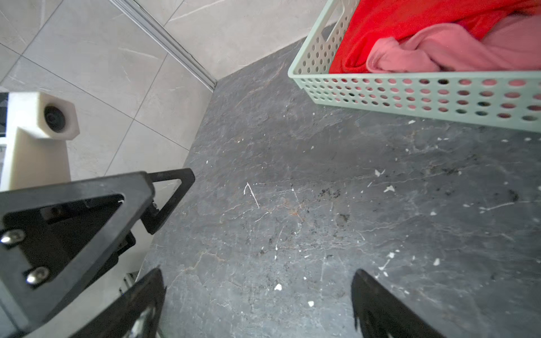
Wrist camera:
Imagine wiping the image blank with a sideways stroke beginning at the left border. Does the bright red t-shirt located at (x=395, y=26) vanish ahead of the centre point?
no

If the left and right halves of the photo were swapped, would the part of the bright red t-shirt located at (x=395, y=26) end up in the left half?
yes

